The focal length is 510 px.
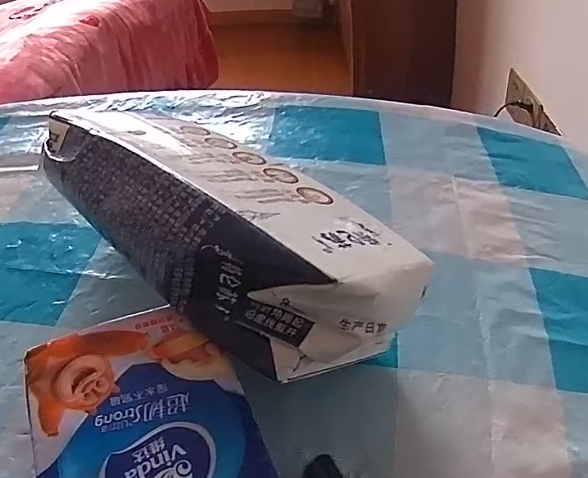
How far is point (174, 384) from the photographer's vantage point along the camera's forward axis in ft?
0.361

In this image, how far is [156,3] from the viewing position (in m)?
1.204

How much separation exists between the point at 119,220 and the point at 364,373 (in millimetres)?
83

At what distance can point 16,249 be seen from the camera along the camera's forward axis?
0.186 m

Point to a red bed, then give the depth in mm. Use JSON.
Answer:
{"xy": [29, 48], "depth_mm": 767}

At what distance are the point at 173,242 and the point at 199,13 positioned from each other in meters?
1.584

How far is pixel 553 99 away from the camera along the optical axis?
768 millimetres

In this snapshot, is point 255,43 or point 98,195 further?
point 255,43

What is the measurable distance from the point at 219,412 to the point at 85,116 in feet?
0.384

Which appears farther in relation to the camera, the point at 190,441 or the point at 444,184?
the point at 444,184

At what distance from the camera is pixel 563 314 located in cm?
16.8

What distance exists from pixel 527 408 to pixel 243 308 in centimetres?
9.5

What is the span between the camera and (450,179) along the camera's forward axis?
0.228 m

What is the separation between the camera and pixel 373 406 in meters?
0.137

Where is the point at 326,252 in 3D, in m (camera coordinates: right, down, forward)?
(0.007, 0.003, 0.110)

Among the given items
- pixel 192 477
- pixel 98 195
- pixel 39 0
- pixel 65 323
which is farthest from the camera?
pixel 39 0

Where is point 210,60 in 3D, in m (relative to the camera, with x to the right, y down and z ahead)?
(-0.244, -0.595, 1.585)

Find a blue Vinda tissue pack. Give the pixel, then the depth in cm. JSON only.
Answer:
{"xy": [160, 458], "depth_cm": 9.5}

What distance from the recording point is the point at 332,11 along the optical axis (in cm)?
227.1
